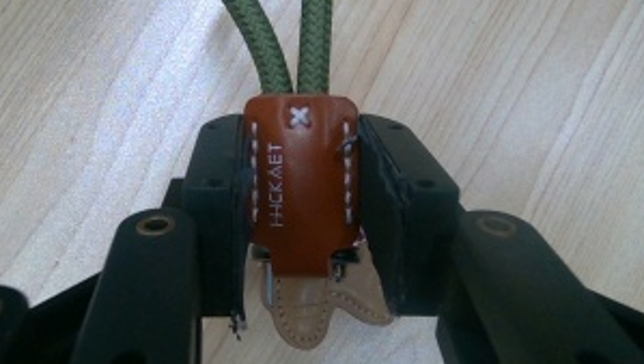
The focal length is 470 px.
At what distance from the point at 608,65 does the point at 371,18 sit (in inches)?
3.44

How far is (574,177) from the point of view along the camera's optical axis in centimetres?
17.4

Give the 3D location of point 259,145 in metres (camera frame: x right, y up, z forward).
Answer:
(-0.013, 0.008, 0.098)

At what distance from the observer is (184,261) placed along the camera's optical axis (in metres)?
0.067

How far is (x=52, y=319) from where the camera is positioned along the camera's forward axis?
0.065m

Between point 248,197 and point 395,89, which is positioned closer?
point 248,197

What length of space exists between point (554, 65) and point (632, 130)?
36mm

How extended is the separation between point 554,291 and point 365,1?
0.401 ft

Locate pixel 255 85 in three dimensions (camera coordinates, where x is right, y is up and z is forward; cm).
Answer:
(-2.3, 3.2, 15.4)

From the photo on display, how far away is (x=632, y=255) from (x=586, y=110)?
53mm

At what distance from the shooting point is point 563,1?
173mm

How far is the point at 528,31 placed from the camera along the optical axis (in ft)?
0.560

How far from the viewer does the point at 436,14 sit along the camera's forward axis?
0.540ft

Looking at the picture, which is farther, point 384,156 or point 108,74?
point 108,74

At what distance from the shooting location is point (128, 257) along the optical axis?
67 millimetres

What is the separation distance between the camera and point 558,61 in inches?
6.80

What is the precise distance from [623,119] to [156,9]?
168mm

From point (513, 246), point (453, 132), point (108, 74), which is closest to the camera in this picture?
point (513, 246)

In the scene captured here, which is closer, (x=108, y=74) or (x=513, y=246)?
(x=513, y=246)

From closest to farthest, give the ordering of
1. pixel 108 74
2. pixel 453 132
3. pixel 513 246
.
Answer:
pixel 513 246, pixel 108 74, pixel 453 132

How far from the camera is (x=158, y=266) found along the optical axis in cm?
6.6

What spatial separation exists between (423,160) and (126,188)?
10.1 cm

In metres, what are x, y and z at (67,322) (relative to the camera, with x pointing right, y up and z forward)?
(-0.038, -0.021, 0.067)
